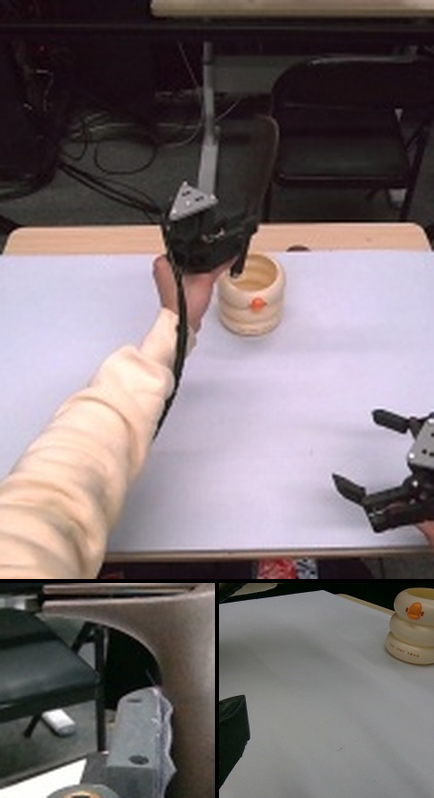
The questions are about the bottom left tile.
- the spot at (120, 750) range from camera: 3.2 in
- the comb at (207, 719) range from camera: 3.8 in
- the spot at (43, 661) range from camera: 39.9 in
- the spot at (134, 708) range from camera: 3.9 in
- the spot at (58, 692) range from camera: 37.9 in
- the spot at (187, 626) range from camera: 3.8 in
